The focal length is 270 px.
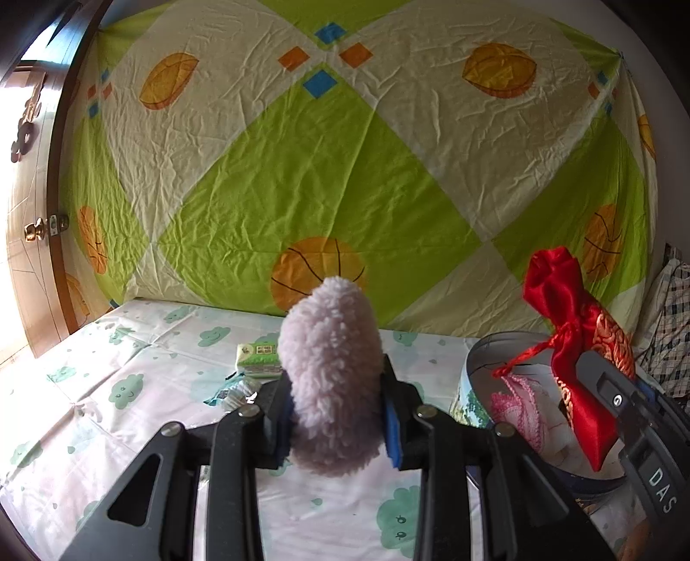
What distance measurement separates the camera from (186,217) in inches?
14.78

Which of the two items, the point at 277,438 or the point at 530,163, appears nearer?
the point at 277,438

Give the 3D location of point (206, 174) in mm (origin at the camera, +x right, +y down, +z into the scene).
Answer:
(-204, -189, 345)

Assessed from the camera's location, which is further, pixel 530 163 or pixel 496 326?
pixel 496 326

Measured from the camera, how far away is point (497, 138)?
280mm

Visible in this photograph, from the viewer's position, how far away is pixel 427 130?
0.292 m

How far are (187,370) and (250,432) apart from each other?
0.959ft

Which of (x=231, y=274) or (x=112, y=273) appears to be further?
(x=112, y=273)

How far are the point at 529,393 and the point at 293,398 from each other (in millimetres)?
221

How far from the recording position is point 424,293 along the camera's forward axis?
40.4 cm

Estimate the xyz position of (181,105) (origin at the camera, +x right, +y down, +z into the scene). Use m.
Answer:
(-0.263, -0.320, 0.301)

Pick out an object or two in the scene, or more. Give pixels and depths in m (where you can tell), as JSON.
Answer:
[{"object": "pouch", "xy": [569, 337]}, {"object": "tin", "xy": [479, 358], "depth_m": 0.307}, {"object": "wooden door", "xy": [26, 242]}, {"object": "cloud-print sheet", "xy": [108, 389]}, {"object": "plastic packet", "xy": [233, 391], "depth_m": 0.232}, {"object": "green tissue pack", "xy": [259, 356], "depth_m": 0.304}]

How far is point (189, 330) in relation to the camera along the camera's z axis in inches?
15.62

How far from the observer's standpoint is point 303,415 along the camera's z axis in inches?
3.20

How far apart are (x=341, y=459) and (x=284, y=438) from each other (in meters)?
0.020

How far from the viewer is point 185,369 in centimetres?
30.0

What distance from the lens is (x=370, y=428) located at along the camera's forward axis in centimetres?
8.4

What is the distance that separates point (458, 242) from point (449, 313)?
127 millimetres
